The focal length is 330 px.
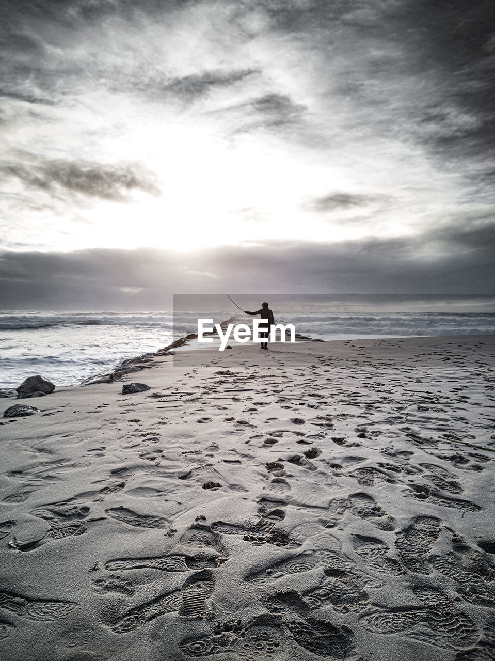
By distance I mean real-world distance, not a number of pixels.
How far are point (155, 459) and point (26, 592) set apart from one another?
1.66 metres

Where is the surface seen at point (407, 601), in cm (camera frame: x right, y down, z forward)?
(86, 146, 177)

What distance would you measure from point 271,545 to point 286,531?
190 millimetres

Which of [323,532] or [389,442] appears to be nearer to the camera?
[323,532]

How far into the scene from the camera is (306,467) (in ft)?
10.7

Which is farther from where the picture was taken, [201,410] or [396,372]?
[396,372]

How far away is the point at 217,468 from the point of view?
10.6ft

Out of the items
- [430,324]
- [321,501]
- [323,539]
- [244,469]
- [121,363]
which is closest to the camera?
[323,539]

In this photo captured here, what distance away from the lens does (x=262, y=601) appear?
1.77 meters

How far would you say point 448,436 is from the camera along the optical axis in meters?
4.02

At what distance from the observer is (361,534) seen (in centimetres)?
229

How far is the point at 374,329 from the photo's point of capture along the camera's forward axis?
28906 mm

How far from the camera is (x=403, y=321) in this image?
32094mm

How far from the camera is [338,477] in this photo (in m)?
3.06

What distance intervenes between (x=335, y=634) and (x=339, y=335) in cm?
2434

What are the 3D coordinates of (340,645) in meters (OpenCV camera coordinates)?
(0.44, 1.48, 1.55)

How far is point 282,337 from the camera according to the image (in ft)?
67.1

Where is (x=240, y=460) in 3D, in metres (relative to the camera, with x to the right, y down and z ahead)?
(-0.07, 1.35, 3.41)

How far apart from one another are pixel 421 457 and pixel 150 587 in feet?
9.32

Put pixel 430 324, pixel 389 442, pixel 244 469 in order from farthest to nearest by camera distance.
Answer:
pixel 430 324
pixel 389 442
pixel 244 469

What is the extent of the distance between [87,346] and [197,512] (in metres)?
17.9

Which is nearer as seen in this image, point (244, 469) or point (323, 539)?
point (323, 539)

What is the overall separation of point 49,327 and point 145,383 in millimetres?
32574
